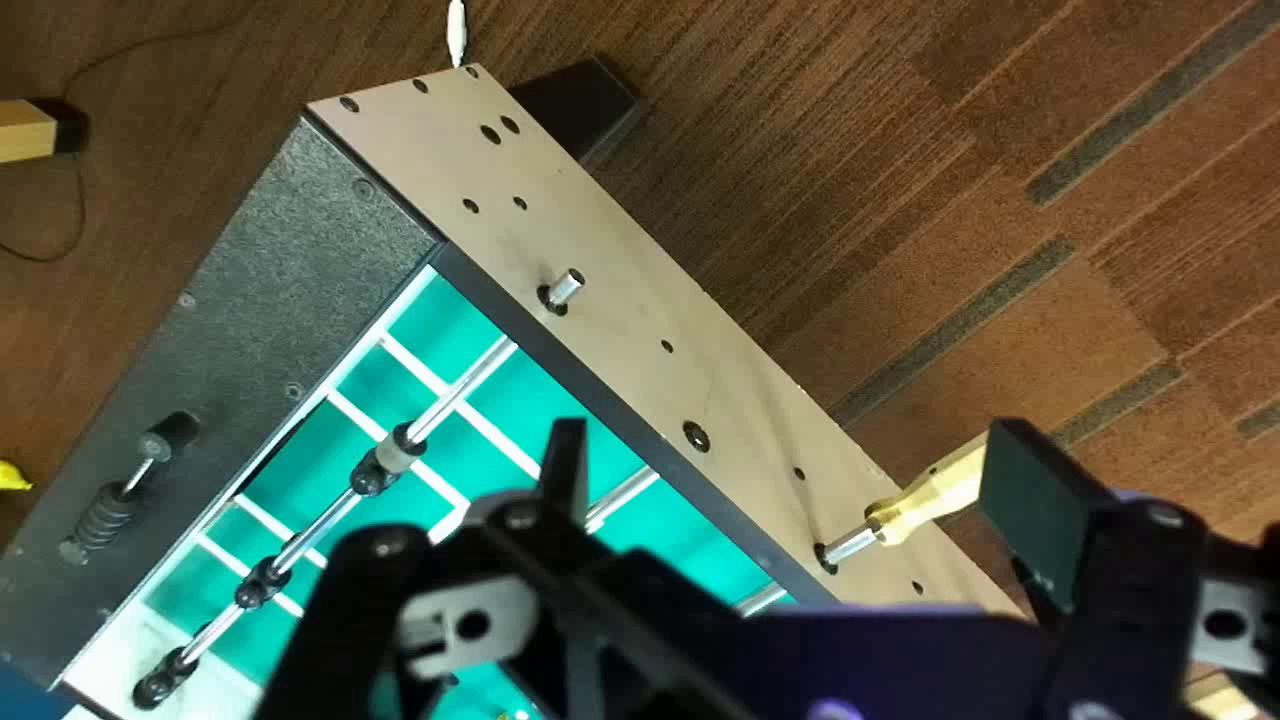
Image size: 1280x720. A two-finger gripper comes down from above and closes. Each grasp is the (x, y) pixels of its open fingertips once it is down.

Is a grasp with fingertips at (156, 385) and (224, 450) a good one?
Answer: No

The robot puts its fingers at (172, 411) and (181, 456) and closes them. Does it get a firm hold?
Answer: Yes

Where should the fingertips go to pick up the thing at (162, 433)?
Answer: [[137, 405], [207, 466]]

